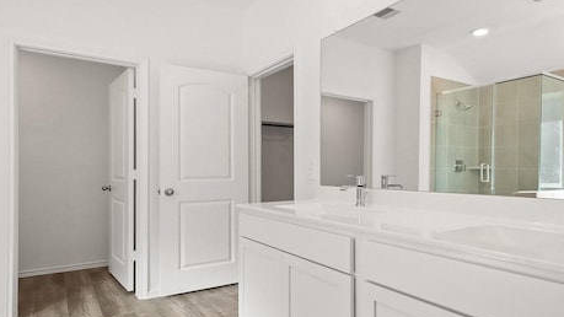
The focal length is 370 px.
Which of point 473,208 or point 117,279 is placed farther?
point 117,279

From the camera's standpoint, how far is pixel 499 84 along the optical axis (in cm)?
152

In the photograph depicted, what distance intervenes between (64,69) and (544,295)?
13.6 feet

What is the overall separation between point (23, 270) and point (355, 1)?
3.65m

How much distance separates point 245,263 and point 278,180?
2259 millimetres

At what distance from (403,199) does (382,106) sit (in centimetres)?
51

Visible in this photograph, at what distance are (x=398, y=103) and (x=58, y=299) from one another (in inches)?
112

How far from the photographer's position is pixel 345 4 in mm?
2250

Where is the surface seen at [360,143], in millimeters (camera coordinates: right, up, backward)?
(449, 85, -2125)

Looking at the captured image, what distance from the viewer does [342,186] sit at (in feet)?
7.45

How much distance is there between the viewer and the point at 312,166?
2.51 meters

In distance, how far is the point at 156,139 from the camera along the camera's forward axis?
2962 millimetres

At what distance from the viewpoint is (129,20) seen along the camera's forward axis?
292 centimetres

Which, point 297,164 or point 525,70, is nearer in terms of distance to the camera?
point 525,70

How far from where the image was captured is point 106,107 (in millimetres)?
3934

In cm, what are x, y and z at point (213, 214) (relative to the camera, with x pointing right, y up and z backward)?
(-57, -47, -308)

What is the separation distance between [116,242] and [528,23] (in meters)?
3.35

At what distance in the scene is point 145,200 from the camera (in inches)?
114

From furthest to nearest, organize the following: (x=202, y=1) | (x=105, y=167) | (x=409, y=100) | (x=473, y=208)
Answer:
(x=105, y=167)
(x=202, y=1)
(x=409, y=100)
(x=473, y=208)

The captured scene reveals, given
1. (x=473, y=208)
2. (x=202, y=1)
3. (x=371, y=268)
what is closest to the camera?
(x=371, y=268)

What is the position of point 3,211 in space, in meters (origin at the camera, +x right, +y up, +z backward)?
(-1.78, -0.35, -2.40)

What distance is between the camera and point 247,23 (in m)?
3.35

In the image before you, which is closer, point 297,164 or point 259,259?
point 259,259
